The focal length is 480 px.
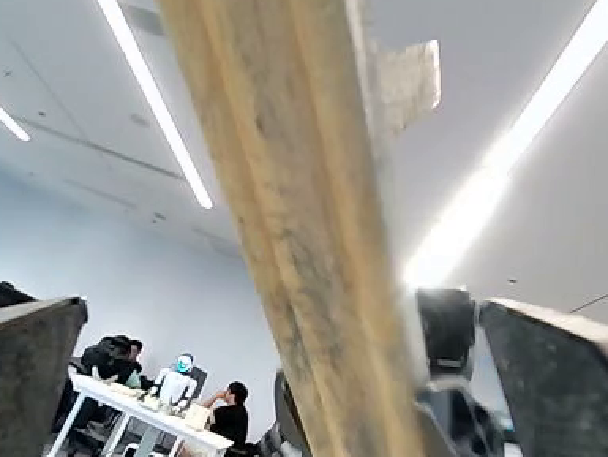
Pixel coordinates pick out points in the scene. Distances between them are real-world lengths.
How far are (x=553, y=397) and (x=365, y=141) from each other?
71mm

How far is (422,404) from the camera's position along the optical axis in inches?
5.29

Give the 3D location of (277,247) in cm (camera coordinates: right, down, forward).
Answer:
(-0.7, 0.5, 12.6)

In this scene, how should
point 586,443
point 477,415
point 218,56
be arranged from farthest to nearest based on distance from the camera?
point 477,415 > point 218,56 > point 586,443

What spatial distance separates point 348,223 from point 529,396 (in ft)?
0.195

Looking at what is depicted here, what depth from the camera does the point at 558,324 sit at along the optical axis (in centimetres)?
7.1

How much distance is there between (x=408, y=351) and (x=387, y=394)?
1.3 cm

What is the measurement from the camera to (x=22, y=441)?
0.067 metres

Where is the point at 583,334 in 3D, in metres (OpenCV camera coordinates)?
(0.037, 0.014, 0.067)

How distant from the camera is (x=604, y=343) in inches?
2.54

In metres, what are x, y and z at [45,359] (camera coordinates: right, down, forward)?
(-0.042, 0.021, 0.073)

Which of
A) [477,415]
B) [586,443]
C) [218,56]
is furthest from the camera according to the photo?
[477,415]

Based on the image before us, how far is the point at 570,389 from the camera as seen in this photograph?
0.064 m

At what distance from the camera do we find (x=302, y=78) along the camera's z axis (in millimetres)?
116

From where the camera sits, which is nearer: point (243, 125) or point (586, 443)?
point (586, 443)

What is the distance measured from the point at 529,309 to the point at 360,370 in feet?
0.178

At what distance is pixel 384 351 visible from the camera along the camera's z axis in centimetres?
12.4

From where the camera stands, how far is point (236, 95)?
118 millimetres

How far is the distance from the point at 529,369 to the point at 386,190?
0.062m

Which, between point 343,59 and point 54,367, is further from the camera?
point 343,59

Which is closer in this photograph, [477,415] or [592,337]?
[592,337]

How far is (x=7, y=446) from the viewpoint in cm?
6.4

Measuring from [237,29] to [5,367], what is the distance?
85 mm
